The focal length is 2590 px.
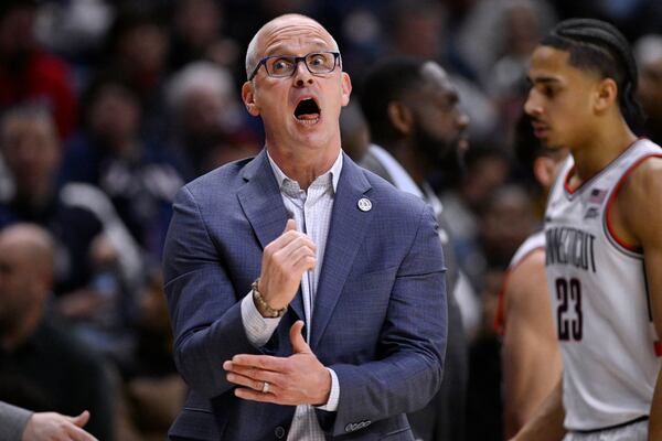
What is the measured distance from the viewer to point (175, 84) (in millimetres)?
20266

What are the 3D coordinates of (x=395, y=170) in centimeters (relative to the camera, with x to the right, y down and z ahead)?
(28, -21, 1110)

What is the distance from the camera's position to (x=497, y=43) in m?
24.8

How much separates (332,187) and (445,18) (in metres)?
18.4

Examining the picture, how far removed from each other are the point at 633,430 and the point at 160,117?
11268 millimetres

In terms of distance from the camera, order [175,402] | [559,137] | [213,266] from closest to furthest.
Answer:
[213,266]
[559,137]
[175,402]

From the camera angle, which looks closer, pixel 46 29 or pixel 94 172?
pixel 94 172

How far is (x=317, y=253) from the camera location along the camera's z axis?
7.56 metres

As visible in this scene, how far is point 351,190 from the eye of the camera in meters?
7.68

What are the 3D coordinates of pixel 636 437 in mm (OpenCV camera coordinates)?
(1067, 758, 9070)

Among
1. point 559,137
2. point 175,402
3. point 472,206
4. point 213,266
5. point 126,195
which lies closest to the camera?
point 213,266

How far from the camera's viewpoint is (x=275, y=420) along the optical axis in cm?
732

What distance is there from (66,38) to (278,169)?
13.9m

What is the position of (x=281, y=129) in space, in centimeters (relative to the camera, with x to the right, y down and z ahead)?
(-14, -27, 762)

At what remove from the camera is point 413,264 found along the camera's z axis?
7527mm

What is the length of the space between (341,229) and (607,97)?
2231mm

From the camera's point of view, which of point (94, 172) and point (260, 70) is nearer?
point (260, 70)

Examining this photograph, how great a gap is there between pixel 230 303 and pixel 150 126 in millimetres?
12431

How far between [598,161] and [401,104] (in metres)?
2.45

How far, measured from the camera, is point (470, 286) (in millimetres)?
18984

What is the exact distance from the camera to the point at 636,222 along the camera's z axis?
8906mm

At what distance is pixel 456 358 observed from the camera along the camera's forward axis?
10.9 meters

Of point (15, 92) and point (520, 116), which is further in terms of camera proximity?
point (15, 92)
